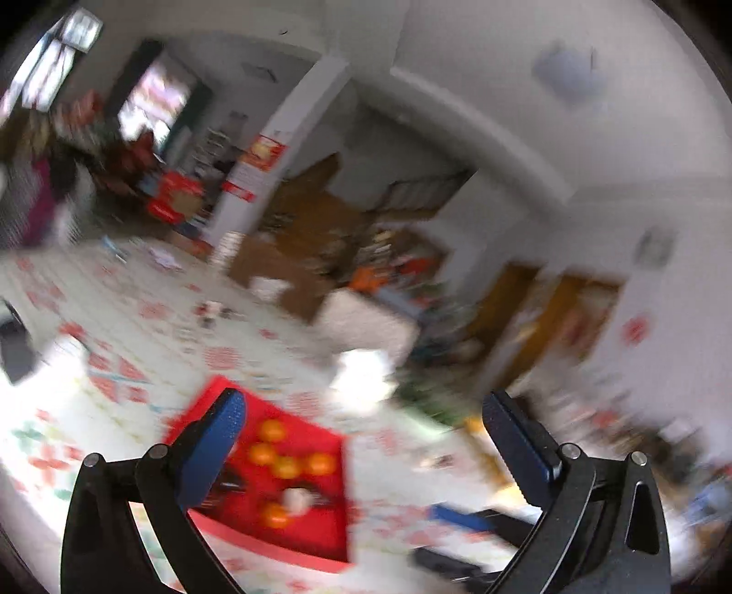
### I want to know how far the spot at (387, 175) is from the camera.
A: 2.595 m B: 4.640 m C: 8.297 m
B

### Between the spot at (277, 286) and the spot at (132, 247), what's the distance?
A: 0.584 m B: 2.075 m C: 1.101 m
A

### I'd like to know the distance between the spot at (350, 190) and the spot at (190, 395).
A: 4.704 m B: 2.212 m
A

